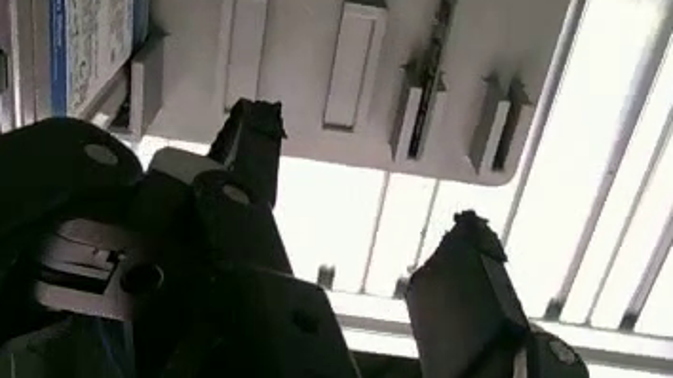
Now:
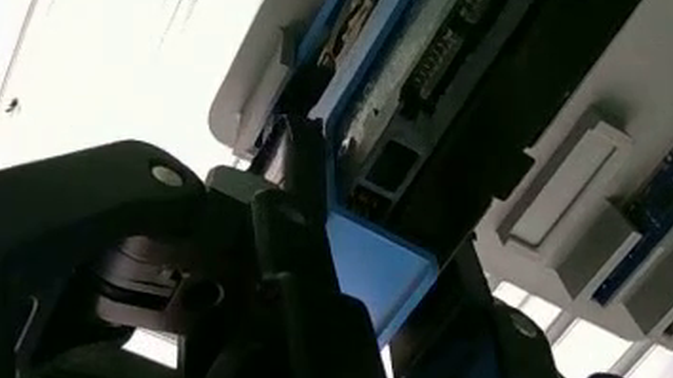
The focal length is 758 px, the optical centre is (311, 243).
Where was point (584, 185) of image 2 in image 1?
[365, 61]
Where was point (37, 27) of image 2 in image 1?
out of view
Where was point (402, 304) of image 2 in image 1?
out of view
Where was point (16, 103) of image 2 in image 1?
out of view
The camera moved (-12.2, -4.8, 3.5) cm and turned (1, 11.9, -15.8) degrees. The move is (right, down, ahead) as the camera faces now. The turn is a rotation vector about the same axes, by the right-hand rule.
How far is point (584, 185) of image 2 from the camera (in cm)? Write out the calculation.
Same point in image 1: (365, 61)
Lens distortion: small
Corrected for the turn = (365, 61) rotated by (-1, -11.9, 15.8) degrees = (255, 75)
Parallax in x = 255 - 584 = -329 px
Pixels from centre = 255 - 311 = -56 px
Depth = (focal length * move right - pixels from centre * move ahead) / parallax = (758 * (-12.2) - (-56) * 3.5) / (-329) = (-9247.6 - (-196)) / (-329) = -9051.6 / (-329) = 27.5 cm
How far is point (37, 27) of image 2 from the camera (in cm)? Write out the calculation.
Same point in image 1: out of view, so can't triangulate
Depth by eye ≈ 26.0 cm
